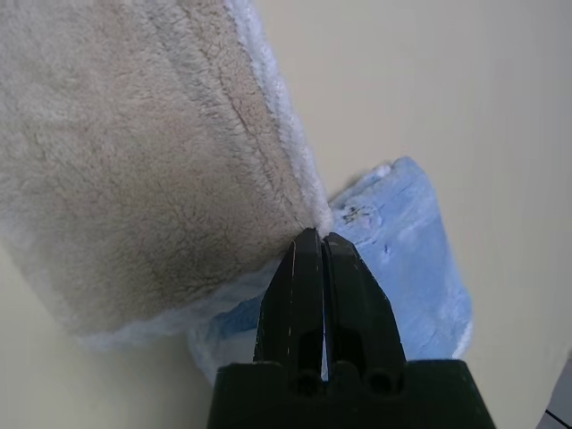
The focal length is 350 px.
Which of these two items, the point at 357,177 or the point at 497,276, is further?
the point at 497,276

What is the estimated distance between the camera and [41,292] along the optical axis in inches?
4.68

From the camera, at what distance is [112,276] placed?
0.123 metres

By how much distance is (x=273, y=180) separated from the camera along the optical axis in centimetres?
14.1

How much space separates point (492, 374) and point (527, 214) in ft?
0.625

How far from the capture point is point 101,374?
13.6 centimetres

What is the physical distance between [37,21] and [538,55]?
538 mm

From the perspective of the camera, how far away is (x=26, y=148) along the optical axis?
106 millimetres

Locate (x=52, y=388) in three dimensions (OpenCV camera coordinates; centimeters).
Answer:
(-8.3, 6.4, 12.6)

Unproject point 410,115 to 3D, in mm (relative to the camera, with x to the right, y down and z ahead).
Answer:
(100, -75, 266)

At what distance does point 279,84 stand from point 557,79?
52.7 centimetres

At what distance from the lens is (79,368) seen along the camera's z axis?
131mm

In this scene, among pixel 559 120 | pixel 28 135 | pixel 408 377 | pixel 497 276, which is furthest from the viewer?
pixel 559 120

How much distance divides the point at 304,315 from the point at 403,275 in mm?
119

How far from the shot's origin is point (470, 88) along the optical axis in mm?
327

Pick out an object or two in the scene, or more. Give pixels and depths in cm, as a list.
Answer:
- fluffy light blue cloth (407,259): 19.0 cm

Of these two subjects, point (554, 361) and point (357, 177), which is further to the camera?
point (554, 361)

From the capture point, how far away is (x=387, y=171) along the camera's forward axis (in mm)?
208
